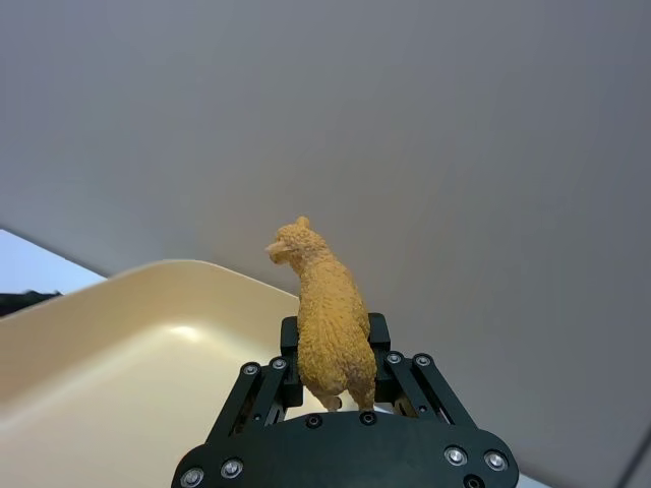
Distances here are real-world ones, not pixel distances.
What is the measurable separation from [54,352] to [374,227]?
0.945 ft

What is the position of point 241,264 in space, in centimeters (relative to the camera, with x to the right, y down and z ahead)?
(-9.0, 2.2, 41.8)

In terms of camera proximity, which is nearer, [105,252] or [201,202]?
[201,202]

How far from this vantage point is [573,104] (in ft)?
0.842

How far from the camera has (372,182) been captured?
13.07 inches

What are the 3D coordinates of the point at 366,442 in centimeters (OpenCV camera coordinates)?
(1.0, 5.3, 10.6)

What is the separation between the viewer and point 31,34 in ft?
1.401

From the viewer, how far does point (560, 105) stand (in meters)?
0.260

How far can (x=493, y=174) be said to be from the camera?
0.291m

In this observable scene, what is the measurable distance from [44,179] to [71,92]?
13.6 centimetres

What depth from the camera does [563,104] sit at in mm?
259

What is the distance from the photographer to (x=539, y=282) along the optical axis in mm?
297

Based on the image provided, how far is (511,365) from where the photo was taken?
32.2cm

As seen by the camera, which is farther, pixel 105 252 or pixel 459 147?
pixel 105 252

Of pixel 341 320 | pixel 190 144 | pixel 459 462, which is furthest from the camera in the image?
pixel 190 144

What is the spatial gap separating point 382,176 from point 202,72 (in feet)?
0.648

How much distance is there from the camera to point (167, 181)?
43.1cm

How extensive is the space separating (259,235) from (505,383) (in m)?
0.257

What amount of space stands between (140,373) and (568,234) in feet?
1.219

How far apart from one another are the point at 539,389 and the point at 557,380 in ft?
0.054

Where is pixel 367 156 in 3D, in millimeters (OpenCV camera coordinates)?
(33, -72, 328)

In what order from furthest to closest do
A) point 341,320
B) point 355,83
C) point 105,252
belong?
point 105,252 → point 355,83 → point 341,320

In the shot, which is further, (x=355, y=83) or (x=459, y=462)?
(x=355, y=83)
